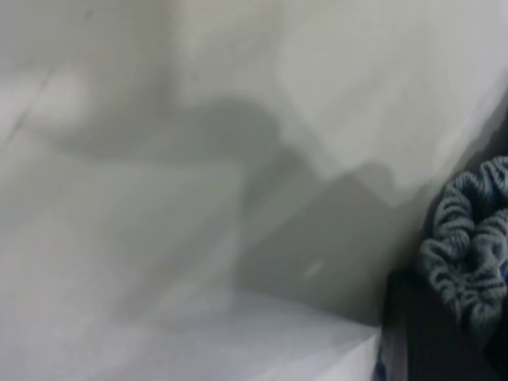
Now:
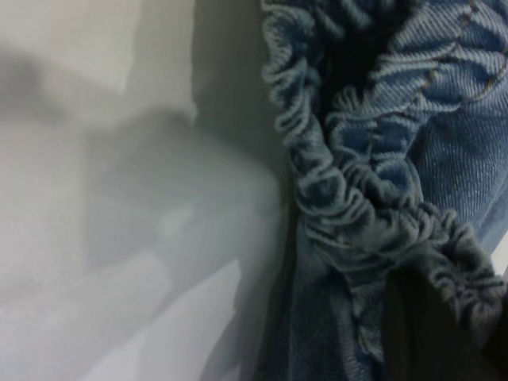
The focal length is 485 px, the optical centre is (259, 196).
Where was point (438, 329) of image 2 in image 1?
on the gripper
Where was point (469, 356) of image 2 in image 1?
on the gripper
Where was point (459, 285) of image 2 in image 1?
on the gripper
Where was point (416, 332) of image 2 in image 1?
on the gripper
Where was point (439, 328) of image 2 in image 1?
on the gripper
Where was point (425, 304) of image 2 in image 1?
on the gripper
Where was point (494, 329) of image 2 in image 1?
on the gripper
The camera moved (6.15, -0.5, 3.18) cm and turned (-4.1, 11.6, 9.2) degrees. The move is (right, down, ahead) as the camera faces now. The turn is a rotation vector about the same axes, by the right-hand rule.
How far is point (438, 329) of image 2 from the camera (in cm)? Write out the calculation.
In image 1: it moves with the camera, so can't triangulate
Depth ≈ 9.8 cm
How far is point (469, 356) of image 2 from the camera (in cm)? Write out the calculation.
In image 1: it moves with the camera, so can't triangulate
Depth ≈ 8.9 cm
